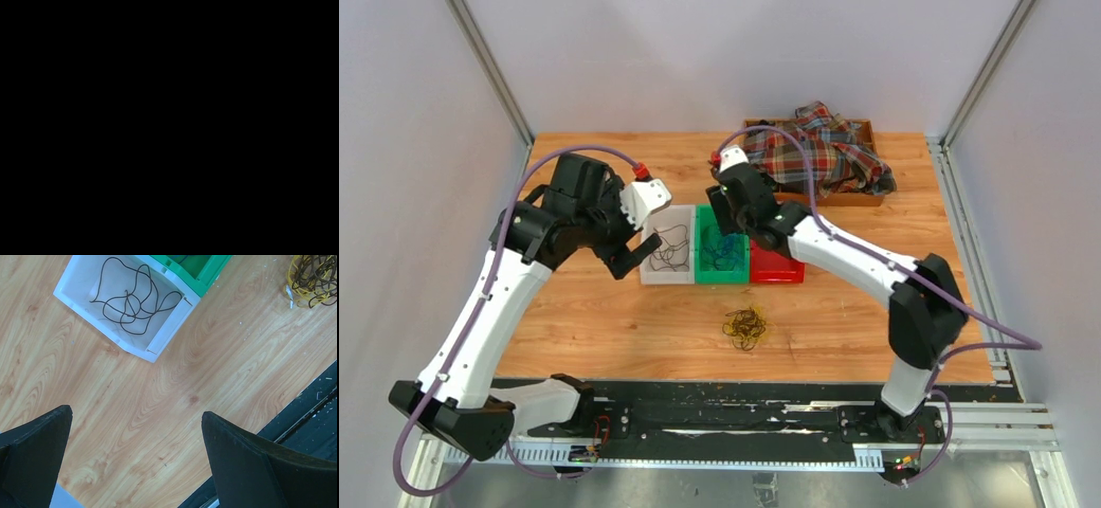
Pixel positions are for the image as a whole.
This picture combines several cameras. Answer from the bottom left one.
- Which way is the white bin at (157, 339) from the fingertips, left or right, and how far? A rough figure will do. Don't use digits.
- three centimetres right
